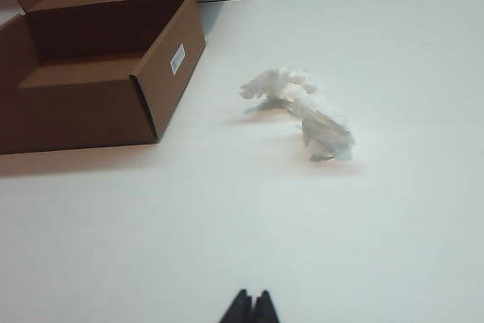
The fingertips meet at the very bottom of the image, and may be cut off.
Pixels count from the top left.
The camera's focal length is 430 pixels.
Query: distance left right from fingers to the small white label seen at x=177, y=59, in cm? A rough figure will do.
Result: 11 centimeters to the left
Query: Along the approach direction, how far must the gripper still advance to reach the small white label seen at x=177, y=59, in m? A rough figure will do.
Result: 0.32 meters
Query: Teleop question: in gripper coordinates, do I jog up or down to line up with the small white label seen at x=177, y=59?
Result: down
